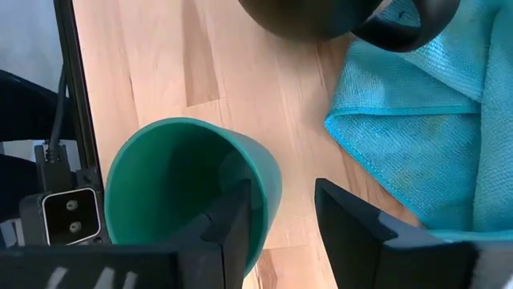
Find the gripper displacement, left-right and up-down in the camera view, that aligns it with the handle seen at (399, 38). Report lengths in cm. Round it. Answer in JSON. Count left and down as positive.
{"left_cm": -6, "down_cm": -6}

Find the gripper displacement, left-right and up-down in the camera view, that aligns it with the black cup seen at (316, 20). Report lengths in cm. Round it. Answer in JSON. Positive means left and down.
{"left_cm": -2, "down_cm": -7}

Would a 10 cm advance of the TCP along its approach vector fall short of the black cup seen at (316, 20)? Answer in JSON.
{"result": false}

what's the forward distance to the handle seen at (399, 38) from the fingertips along the approach axis
Report lengths in cm. Round it. Answer in JSON.
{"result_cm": 6}

